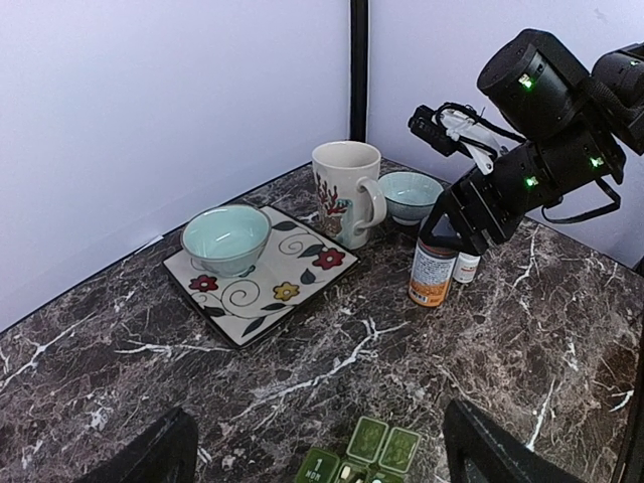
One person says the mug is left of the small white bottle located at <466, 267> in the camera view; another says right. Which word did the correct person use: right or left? Left
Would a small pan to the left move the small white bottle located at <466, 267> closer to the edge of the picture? Yes
